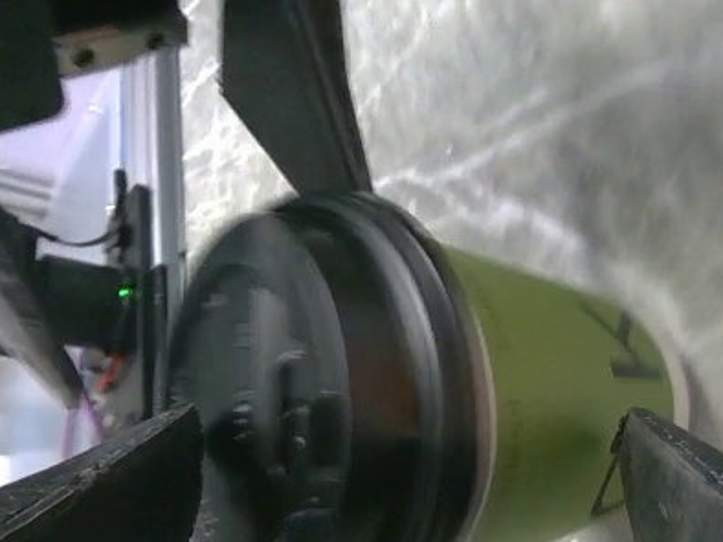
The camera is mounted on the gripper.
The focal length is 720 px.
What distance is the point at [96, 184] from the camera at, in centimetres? It's roughly 71.7 centimetres from the lens.
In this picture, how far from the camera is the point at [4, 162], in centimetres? About 83.1 centimetres.
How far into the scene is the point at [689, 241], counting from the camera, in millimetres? 202 millimetres.
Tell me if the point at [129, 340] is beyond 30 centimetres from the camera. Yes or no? Yes
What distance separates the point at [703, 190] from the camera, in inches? I'd estimate 7.9 inches.
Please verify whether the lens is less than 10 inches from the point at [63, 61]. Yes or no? Yes
